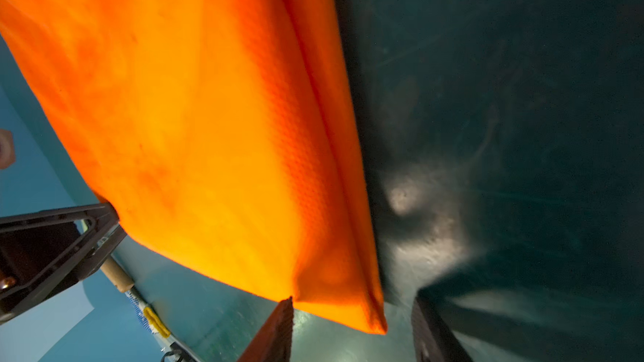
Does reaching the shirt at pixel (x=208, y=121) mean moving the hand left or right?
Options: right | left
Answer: left
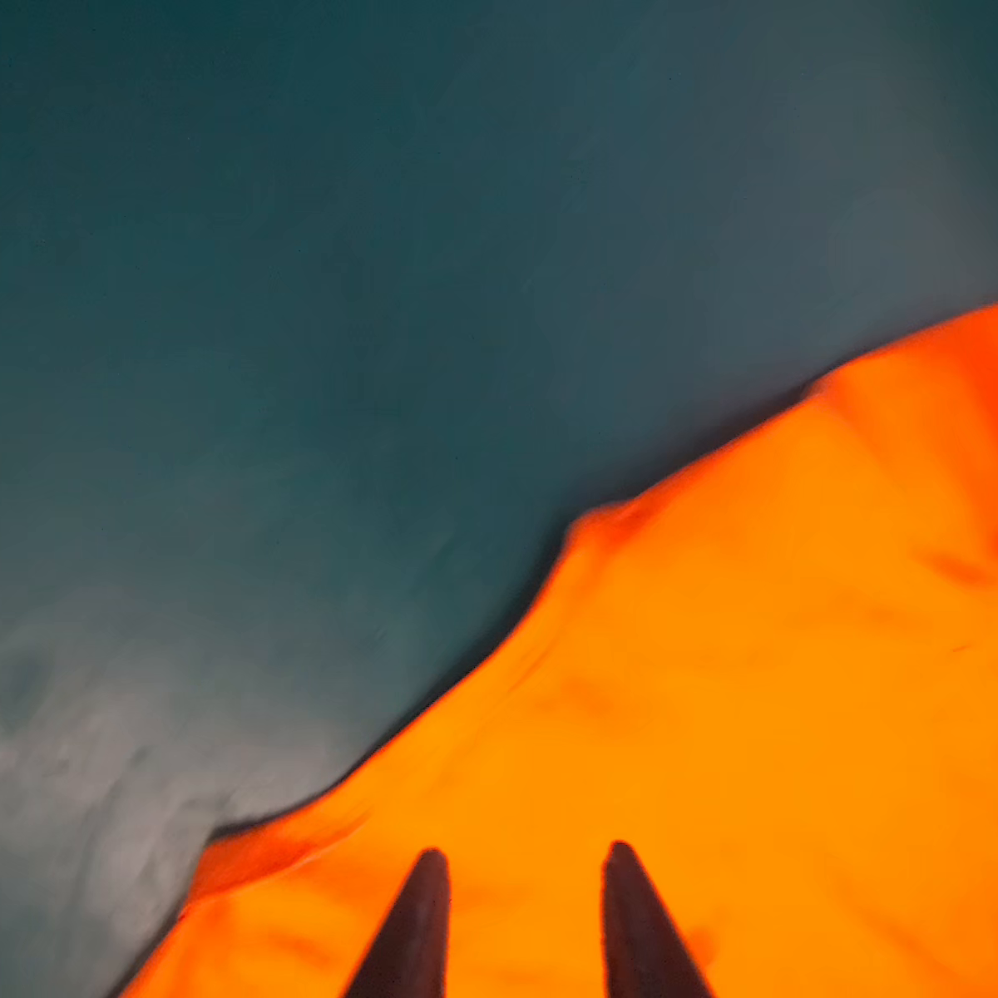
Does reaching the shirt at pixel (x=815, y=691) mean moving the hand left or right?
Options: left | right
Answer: right
